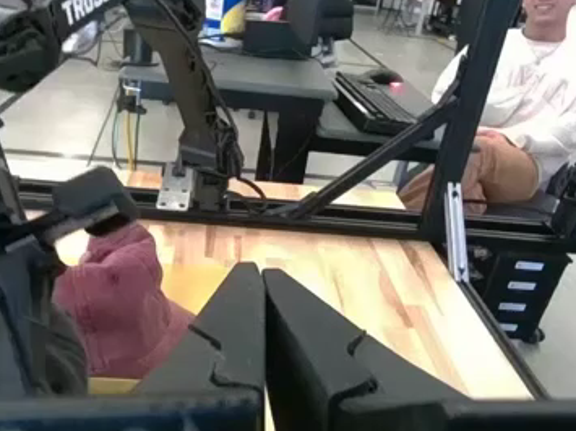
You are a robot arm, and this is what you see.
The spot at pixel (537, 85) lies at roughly one hundred fifty-four centimetres from the camera.
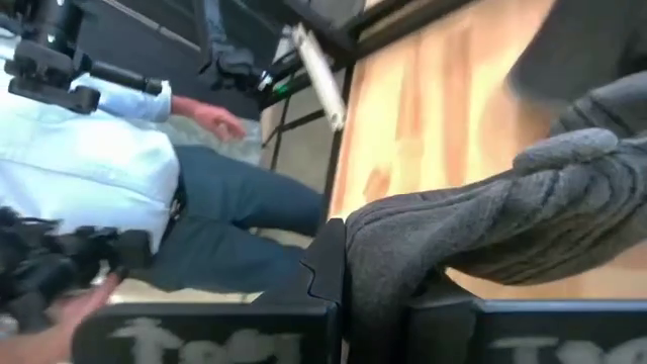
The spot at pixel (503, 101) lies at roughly thirty centimetres from the camera.
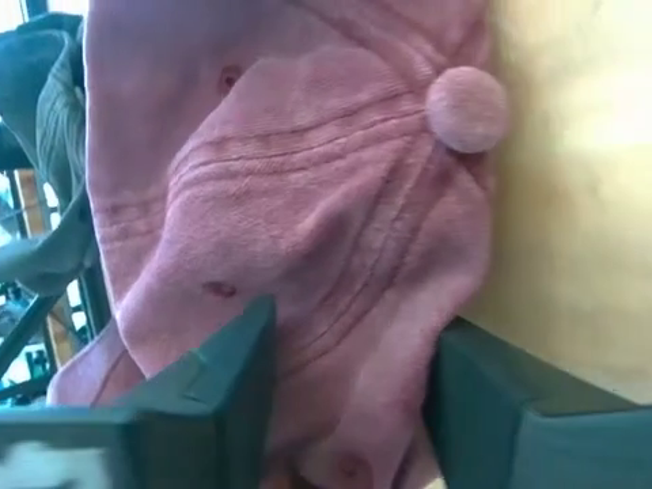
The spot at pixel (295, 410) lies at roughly nine centimetres from the camera.
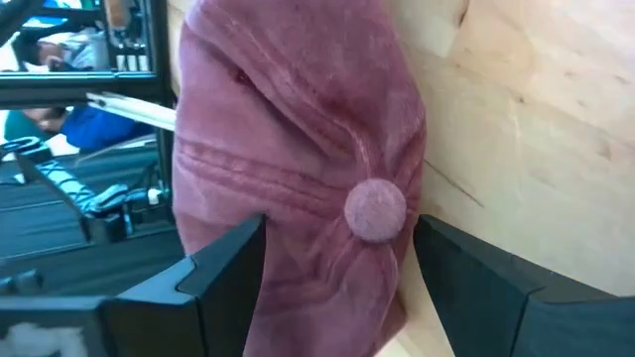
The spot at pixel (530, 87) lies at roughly eight centimetres from the camera.
